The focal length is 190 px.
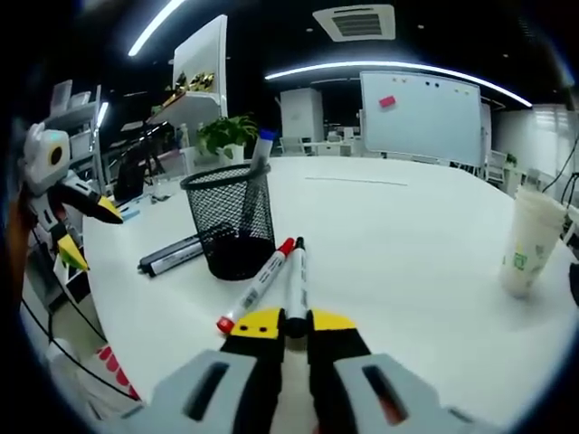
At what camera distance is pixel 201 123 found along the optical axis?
45.35 inches

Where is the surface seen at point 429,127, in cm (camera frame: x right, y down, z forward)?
(86.0, -59.4, 92.6)

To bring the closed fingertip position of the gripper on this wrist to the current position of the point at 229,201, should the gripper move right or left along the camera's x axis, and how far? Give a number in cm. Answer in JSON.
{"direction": "left", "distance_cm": 6.5}

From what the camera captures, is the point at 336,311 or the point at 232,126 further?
the point at 232,126

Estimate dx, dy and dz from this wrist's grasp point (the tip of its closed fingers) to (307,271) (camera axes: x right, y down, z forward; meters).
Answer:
(-0.002, -0.003, 0.053)

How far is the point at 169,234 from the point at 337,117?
5964mm

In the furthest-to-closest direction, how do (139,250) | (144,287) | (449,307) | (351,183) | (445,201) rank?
(351,183) > (445,201) > (139,250) > (144,287) > (449,307)

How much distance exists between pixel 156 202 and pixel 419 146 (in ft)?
4.710

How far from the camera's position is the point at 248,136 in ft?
3.346

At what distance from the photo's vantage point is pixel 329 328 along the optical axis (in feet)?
0.260

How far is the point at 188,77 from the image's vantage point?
1.109 m

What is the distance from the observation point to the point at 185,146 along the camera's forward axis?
1056mm

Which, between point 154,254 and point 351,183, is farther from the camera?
point 351,183

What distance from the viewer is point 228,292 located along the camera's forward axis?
6.14 inches

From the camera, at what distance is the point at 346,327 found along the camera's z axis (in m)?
0.078

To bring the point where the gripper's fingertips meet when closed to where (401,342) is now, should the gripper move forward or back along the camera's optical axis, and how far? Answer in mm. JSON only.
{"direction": "back", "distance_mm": 33}

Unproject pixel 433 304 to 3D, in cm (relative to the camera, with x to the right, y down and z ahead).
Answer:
(11.3, 7.2, 11.6)

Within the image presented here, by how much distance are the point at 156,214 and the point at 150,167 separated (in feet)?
2.677

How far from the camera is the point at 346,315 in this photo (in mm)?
127

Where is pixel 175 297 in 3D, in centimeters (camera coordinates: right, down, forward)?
(-12.0, 7.8, 14.5)

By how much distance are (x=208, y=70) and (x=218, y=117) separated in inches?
17.65

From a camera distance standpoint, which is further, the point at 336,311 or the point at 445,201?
the point at 445,201

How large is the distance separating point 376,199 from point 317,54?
12.953 ft

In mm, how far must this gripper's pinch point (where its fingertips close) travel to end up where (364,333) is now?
47

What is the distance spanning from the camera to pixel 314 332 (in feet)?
0.253

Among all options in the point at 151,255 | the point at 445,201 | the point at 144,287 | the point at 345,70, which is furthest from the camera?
the point at 345,70

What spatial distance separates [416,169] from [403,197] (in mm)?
456
